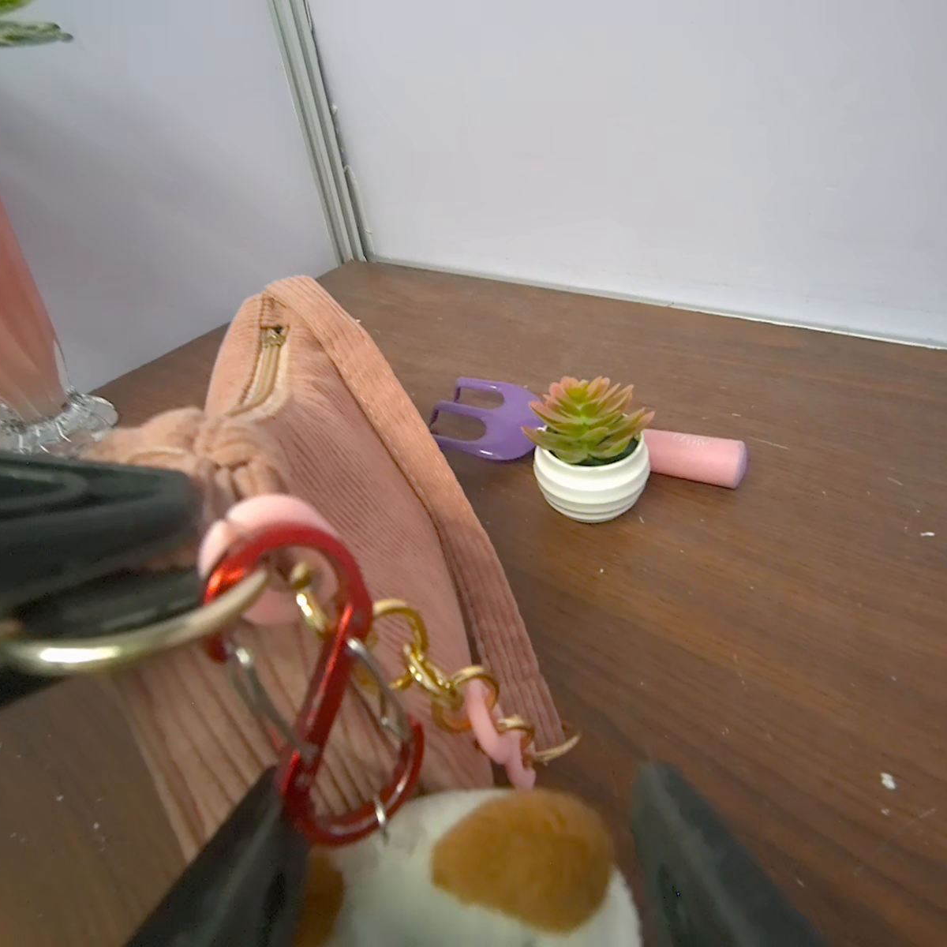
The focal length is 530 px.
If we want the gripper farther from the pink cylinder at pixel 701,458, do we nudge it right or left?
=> Left.
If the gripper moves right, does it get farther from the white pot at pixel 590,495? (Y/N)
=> N.
